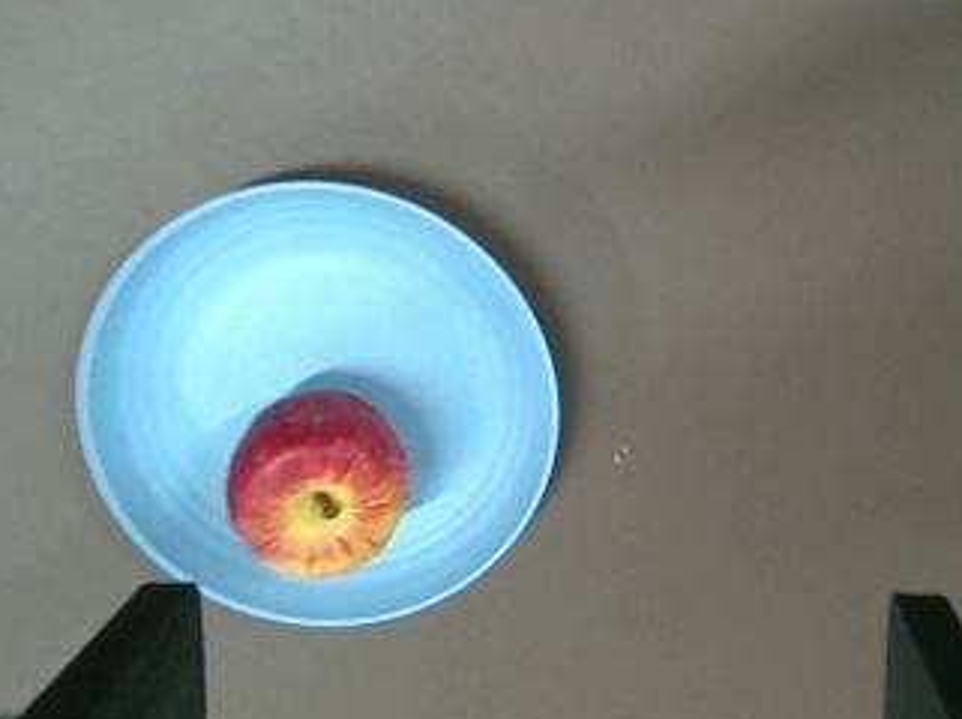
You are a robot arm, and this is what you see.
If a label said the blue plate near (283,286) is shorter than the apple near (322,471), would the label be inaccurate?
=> Yes
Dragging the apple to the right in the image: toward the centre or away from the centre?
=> Toward the centre
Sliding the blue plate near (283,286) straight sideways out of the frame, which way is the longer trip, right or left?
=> Right
